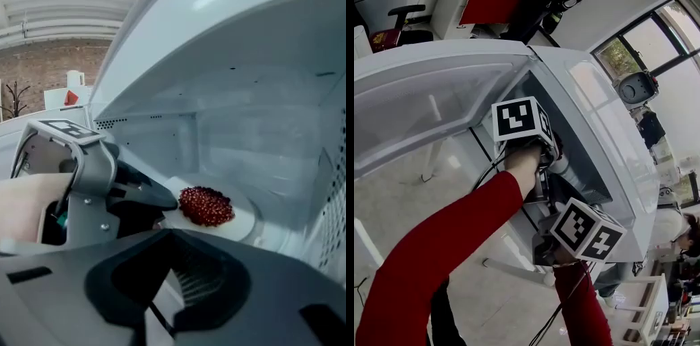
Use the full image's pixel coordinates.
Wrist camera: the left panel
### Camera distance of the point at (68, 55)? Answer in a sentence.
The range from the camera to the point at (68, 55) is 1.175 m.

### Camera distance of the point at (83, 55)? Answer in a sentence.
The range from the camera to the point at (83, 55) is 1.294 m.

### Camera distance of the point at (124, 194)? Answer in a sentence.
The range from the camera to the point at (124, 194) is 0.130 m.

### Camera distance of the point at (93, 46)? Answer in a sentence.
The range from the camera to the point at (93, 46) is 1.321 m.

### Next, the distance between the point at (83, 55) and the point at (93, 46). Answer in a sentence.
Measured point to point, the point at (83, 55) and the point at (93, 46) are 0.203 m apart.

